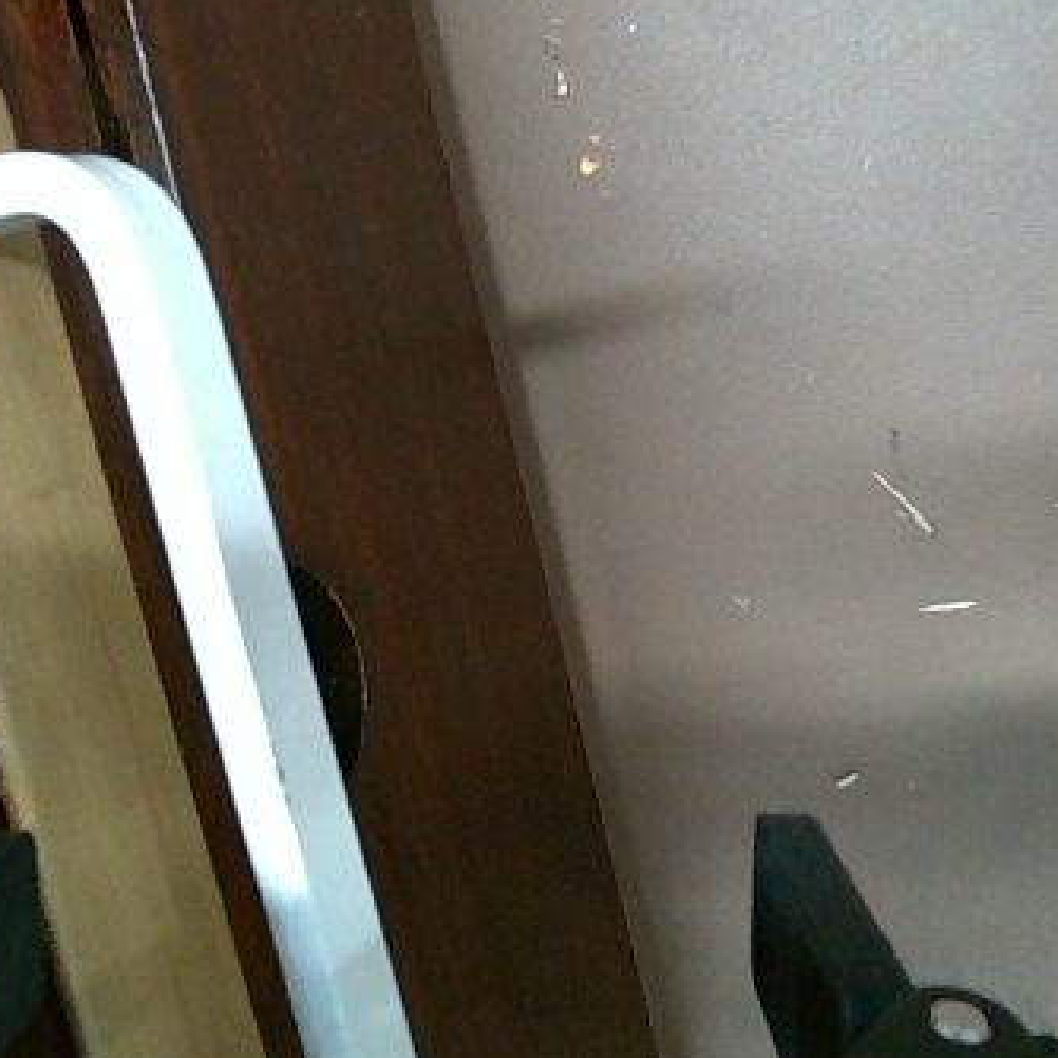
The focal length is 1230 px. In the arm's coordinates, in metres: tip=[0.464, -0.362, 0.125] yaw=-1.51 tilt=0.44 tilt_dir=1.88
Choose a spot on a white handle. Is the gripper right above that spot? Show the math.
White handle: at (194, 527)
Spot straight below the gripper: (395, 845)
Offset right in the picture ~ -0.011 m
Offset up in the picture ~ 0.050 m
Picture right, in the arm's axes = (cos(yaw), sin(yaw)) = (cos(-1.51), sin(-1.51)) = (0.061, -0.998)
Picture up, in the arm's axes = (-sin(yaw), cos(yaw)) = (0.998, 0.061)
Move = offset right * picture right + offset up * picture up = -0.011 * (0.061, -0.998) + 0.050 * (0.998, 0.061) = (0.049, 0.014) m
Target = tip + move = (0.464, -0.362) + (0.049, 0.014) = (0.513, -0.348) m
Length of the move = sqrt(0.049**2 + 0.014**2) = 0.051 m
Lined up (within 0.02 m)? 0.051 >= 0.02, so no
